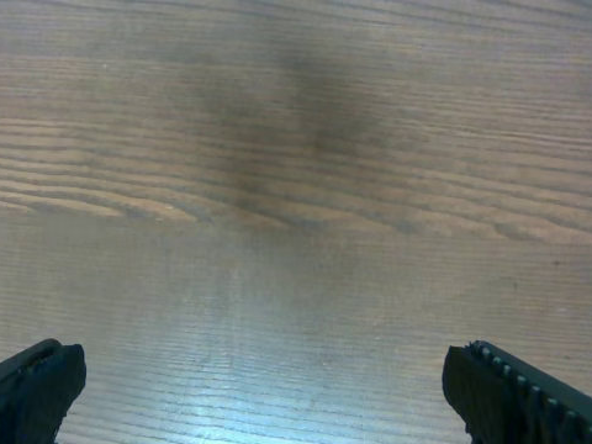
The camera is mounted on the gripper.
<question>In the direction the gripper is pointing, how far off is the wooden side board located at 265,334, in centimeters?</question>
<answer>16.8cm</answer>
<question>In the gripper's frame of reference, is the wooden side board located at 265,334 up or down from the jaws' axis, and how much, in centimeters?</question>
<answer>14.1cm down</answer>
